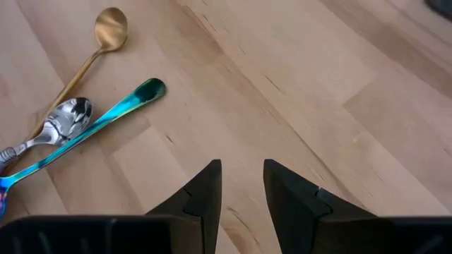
How much should the end effector move right or left, up or down, and forward or back to get to the teal handle @ 113,112? Answer: left by 0.104 m, up by 0.001 m, forward by 0.088 m
Hey, is the gold spoon @ 106,32 within 0.08 m of your fingertips right now? Answer: no
In this image, is the silver spoon @ 65,118 less than 0.3 m from the tips of the fingers? Answer: yes
